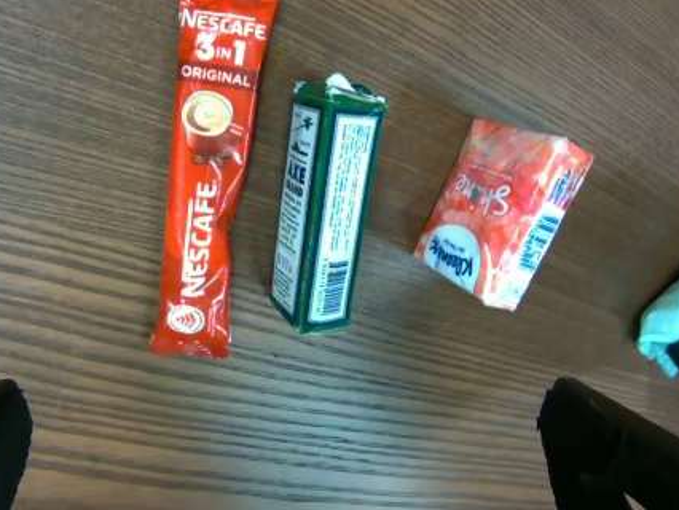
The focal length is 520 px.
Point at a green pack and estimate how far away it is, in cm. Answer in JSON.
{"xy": [338, 112], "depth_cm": 18.1}
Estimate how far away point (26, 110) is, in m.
0.18
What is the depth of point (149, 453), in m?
0.24
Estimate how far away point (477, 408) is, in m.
0.32
